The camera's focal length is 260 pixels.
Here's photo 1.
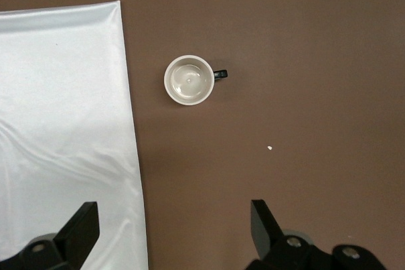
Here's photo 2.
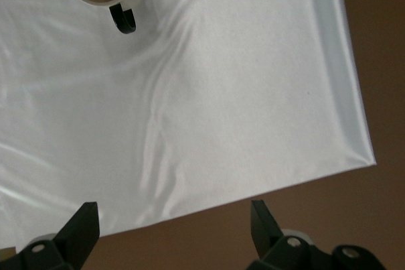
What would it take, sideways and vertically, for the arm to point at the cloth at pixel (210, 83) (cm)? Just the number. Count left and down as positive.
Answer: [-4.4, -7.3]
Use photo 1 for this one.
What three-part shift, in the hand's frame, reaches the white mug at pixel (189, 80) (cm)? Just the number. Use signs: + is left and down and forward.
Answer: [-0.8, -7.7, +41.0]
